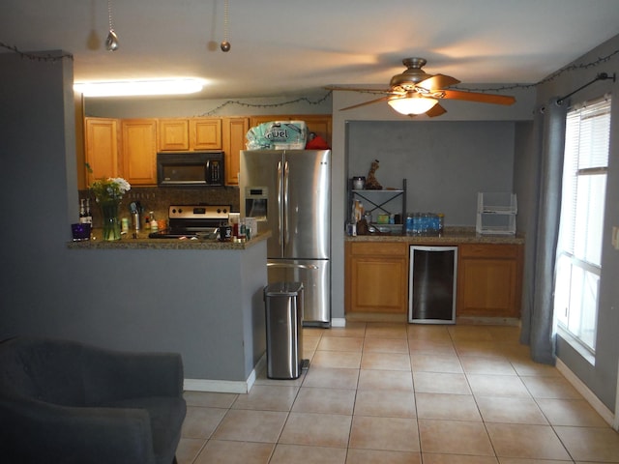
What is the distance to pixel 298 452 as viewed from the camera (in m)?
2.79

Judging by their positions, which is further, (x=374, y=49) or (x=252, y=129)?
(x=252, y=129)

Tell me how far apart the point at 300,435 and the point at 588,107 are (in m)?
2.98

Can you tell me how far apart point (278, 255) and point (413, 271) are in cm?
138

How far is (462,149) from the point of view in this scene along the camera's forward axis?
5.68 metres

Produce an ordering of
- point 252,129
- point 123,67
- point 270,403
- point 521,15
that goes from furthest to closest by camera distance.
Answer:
point 252,129, point 123,67, point 270,403, point 521,15

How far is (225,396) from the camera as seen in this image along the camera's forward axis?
3.52 meters

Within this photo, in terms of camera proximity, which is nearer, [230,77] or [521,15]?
[521,15]

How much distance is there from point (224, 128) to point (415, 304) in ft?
9.17

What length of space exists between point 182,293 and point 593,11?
118 inches

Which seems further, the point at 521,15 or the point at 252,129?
the point at 252,129

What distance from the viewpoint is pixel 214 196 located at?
616cm

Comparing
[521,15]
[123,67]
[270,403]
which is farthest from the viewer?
[123,67]

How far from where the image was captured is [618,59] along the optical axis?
3.15 meters

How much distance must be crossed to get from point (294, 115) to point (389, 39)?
2423 mm

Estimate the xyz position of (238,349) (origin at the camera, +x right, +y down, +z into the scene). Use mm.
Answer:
(-489, 808, 3545)

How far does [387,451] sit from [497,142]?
3.92 metres

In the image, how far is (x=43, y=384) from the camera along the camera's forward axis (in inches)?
88.7

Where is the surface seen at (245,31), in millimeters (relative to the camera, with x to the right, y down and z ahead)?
(-397, -1239, 3182)

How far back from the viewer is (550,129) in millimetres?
3932

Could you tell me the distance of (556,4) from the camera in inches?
105

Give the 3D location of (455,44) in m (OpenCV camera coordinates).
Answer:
(0.97, -1.25, 3.44)

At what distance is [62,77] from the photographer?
3.63 metres
